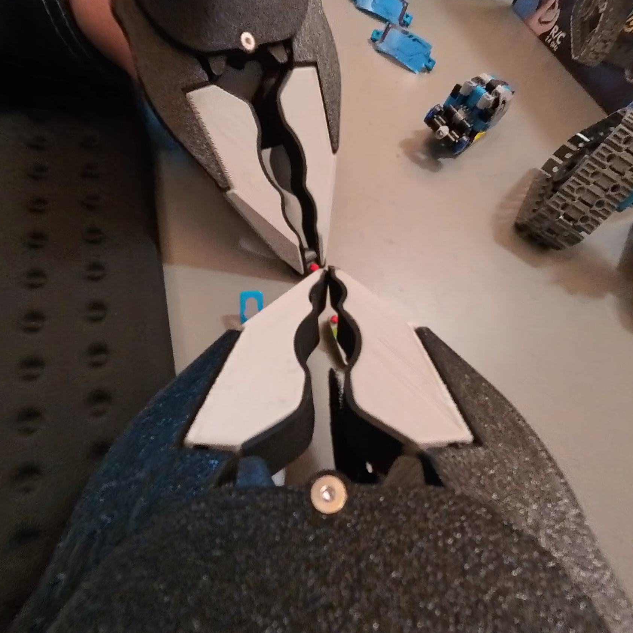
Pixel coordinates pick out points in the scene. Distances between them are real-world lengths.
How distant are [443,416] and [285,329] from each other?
0.167 feet

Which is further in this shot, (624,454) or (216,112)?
(624,454)

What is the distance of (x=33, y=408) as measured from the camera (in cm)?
13.1

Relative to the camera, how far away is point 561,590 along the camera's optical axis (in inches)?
1.62

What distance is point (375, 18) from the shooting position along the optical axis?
315mm

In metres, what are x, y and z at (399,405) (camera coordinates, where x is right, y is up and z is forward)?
(0.020, -0.021, 0.071)

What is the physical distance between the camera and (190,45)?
4.56 inches

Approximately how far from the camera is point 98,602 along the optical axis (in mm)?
44

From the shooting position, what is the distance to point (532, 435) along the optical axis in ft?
0.209

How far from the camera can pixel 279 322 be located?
99 mm

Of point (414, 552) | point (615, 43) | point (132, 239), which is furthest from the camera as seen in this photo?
point (615, 43)

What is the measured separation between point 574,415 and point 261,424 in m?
0.225

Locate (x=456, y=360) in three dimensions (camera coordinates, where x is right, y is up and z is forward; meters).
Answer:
(0.039, -0.012, 0.082)

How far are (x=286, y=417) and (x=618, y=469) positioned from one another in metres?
0.241

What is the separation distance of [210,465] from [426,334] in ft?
0.220

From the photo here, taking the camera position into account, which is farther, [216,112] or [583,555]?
[216,112]

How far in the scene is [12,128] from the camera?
17.1 cm

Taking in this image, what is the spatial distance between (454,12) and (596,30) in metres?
0.162

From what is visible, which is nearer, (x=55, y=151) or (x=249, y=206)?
(x=249, y=206)

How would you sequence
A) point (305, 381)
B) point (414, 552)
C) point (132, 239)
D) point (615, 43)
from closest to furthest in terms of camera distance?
point (414, 552) → point (305, 381) → point (132, 239) → point (615, 43)

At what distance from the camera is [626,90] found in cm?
30.9

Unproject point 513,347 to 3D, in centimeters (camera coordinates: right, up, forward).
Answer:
(13.7, -2.1, 20.3)

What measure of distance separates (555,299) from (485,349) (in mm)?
83
